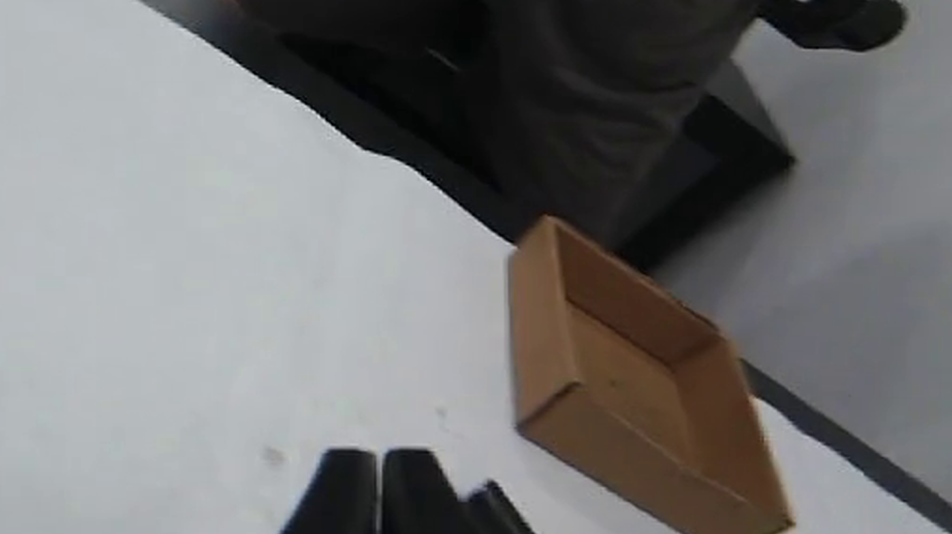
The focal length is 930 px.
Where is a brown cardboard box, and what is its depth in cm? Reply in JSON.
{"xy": [633, 386], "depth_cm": 55.3}
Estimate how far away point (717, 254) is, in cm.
148.7
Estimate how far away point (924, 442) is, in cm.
100.5
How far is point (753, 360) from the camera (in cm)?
130.3
